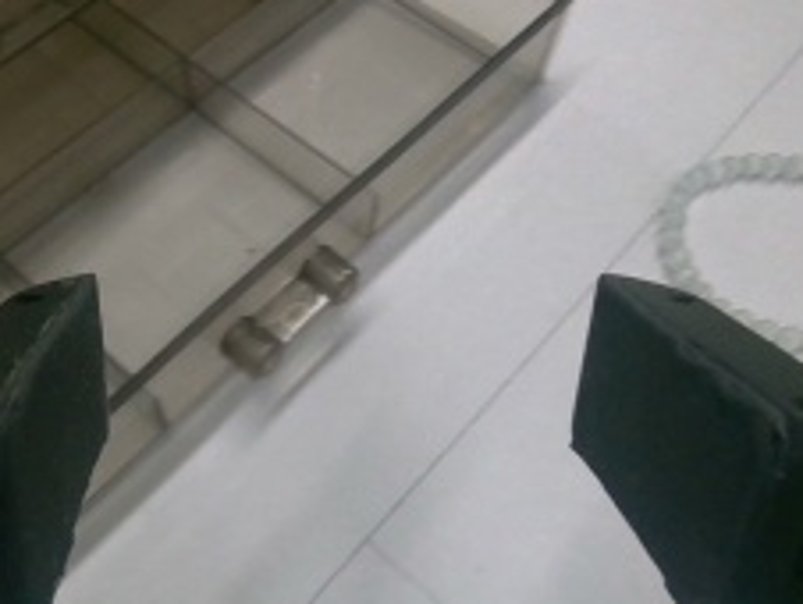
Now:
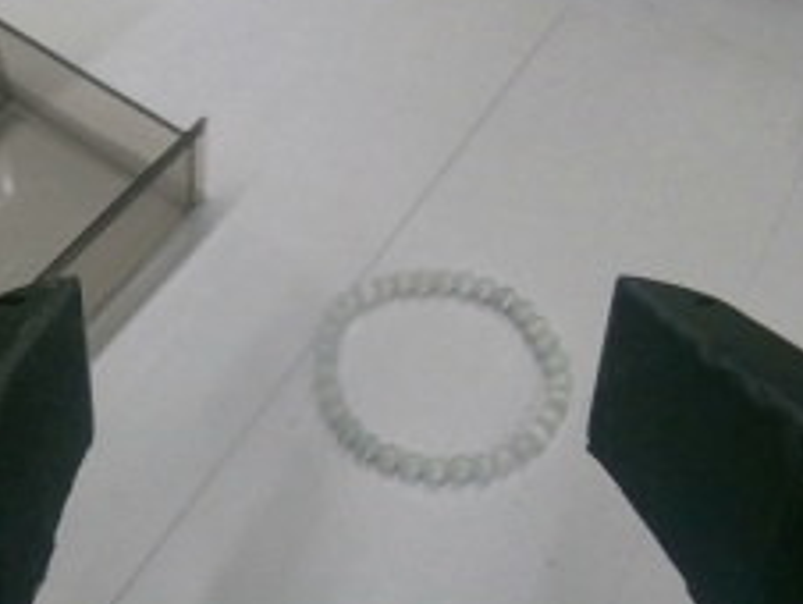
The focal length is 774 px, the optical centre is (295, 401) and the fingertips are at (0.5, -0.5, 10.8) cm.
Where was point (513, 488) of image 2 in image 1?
out of view
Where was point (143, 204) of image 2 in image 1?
[490, 84]
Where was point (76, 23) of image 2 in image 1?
out of view
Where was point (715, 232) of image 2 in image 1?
out of view
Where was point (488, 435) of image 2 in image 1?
out of view
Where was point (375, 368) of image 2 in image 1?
[722, 241]
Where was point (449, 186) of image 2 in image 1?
[797, 79]
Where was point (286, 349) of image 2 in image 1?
[630, 218]
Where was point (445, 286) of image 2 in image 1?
[795, 171]
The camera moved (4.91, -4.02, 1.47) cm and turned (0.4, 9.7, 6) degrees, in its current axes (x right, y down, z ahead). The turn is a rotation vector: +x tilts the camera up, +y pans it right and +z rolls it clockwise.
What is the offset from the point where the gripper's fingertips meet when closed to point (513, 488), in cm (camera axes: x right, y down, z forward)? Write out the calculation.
Same point in image 1: out of view, so can't triangulate
Estimated depth ≈ 18.4 cm
Right of the camera = (x − centre x) × depth ÷ focal length = (513 − 295) × 18.4 ÷ 774 = 5.2 cm
Down from the camera = (y − centre y) × depth ÷ focal length = (488 − 401) × 18.4 ÷ 774 = 2.1 cm
Offset = (right, down, depth) − fingertips = (5.2, 2.1, 18.4) − (0.5, -0.5, 10.8) = (4.7, 2.6, 7.6) cm
Is that point where the fingertips would close? no
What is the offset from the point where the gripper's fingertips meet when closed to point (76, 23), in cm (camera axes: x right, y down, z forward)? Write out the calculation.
Same point in image 1: out of view, so can't triangulate
Estimated depth ≈ 24.2 cm
Right of the camera ≈ -6.9 cm
Down from the camera ≈ -12.0 cm
Offset = (right, down, depth) − fingertips = (-6.9, -12.0, 24.2) − (0.5, -0.5, 10.8) = (-7.4, -11.5, 13.4) cm
Is that point where the fingertips would close? no
